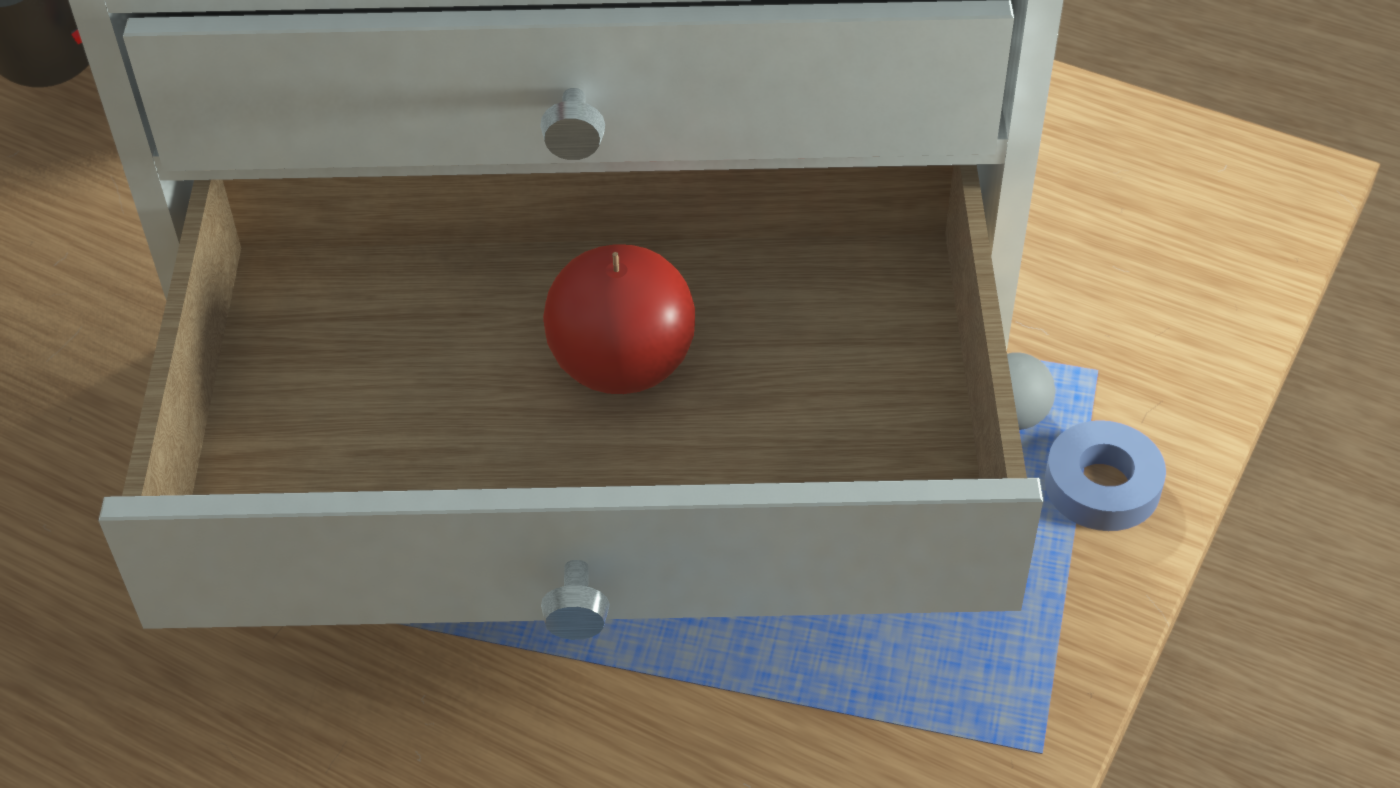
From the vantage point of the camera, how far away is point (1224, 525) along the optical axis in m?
2.197

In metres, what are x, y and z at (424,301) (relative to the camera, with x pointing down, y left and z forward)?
(-0.046, 0.136, 0.946)

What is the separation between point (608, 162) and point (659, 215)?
0.258 feet

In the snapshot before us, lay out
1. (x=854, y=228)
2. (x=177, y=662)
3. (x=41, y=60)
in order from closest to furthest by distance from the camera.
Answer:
(x=854, y=228) → (x=177, y=662) → (x=41, y=60)

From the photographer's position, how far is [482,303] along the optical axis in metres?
0.944

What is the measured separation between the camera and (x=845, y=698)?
3.411 ft

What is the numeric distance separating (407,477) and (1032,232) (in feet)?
1.810

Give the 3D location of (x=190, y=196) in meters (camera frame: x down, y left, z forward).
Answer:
(-0.093, 0.240, 0.906)

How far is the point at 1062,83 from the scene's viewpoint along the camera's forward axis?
1.370 m

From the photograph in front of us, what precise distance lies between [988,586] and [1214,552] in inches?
56.80

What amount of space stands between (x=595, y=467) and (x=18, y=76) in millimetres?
641

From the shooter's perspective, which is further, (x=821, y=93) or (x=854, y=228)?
(x=854, y=228)

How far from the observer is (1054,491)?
43.93 inches

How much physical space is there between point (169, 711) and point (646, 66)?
0.462 metres

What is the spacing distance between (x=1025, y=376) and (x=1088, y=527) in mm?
95

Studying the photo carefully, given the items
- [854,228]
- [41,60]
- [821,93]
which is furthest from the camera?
[41,60]

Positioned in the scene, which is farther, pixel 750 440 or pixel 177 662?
pixel 177 662

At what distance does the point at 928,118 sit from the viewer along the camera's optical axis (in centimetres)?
85.2

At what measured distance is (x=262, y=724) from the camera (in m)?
1.035

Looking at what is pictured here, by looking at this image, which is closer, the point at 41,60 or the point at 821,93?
the point at 821,93

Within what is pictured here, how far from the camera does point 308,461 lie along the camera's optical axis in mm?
881

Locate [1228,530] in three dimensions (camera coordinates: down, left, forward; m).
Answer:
(0.156, -0.603, 2.192)

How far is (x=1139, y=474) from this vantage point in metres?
1.113
